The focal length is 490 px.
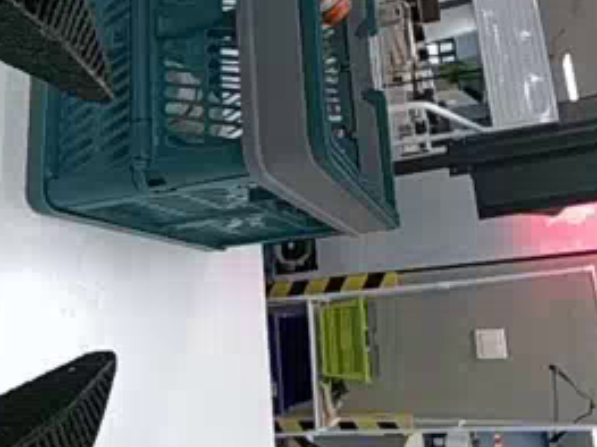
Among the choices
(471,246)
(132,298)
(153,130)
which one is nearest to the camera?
(153,130)

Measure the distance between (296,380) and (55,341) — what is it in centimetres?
177.3

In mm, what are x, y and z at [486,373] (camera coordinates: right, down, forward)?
(811, 644, 2089)

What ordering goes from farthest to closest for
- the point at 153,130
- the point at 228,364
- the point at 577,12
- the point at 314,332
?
the point at 577,12 → the point at 314,332 → the point at 228,364 → the point at 153,130

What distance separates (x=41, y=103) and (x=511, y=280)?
192.1 centimetres

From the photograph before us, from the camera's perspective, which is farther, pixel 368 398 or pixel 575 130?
pixel 368 398

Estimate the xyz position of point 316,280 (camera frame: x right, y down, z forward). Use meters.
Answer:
(0.091, 0.281, 2.442)

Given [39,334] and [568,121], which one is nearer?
[39,334]

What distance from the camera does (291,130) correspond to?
321 millimetres

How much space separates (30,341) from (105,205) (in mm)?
120

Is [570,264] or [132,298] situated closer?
[132,298]

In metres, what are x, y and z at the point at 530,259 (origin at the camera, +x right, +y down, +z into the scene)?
(1.027, 0.161, 2.152)

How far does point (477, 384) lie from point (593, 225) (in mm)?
847

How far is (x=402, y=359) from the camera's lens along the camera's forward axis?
2.229 m

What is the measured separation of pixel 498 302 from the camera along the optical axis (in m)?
2.125

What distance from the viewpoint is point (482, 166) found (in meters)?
1.534

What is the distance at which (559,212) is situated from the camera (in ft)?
6.865

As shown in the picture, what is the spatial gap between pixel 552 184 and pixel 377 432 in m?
1.322

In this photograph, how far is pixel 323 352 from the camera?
2.044m

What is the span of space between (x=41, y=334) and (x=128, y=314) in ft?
0.343

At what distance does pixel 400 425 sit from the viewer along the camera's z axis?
84.16 inches

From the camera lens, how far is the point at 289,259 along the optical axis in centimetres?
253.7

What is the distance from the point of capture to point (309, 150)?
320mm
